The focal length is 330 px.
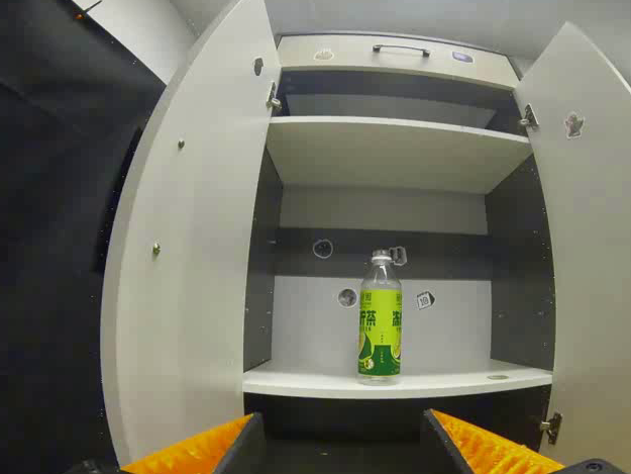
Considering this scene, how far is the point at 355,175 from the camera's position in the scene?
658 millimetres

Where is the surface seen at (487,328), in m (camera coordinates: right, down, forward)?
(0.372, 0.221, 0.616)

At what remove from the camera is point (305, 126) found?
0.500 m

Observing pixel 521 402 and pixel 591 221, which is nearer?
pixel 591 221

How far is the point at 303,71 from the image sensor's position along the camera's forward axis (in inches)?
21.94

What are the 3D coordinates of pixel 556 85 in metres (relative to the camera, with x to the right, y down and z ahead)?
(0.363, -0.295, 0.356)

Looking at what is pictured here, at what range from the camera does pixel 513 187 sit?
1.805 feet

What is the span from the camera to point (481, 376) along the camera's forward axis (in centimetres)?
40.3

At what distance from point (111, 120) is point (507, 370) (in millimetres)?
1295

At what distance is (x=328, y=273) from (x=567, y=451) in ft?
1.868

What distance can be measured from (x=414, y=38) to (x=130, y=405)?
0.820m

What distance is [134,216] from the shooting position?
0.186m

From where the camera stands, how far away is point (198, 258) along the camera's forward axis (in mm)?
277

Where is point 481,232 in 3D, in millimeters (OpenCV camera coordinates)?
(365, -18, 662)

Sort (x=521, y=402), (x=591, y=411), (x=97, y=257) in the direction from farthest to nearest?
(x=97, y=257), (x=521, y=402), (x=591, y=411)

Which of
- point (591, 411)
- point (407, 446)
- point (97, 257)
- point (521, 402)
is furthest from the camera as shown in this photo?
point (97, 257)

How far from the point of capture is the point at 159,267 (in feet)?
0.700

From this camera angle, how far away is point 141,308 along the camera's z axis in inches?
7.37

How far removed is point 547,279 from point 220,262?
0.465 meters

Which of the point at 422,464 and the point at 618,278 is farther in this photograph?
the point at 422,464

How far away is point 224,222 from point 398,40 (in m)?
0.589

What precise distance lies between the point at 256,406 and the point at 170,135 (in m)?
0.501

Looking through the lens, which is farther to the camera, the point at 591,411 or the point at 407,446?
the point at 407,446
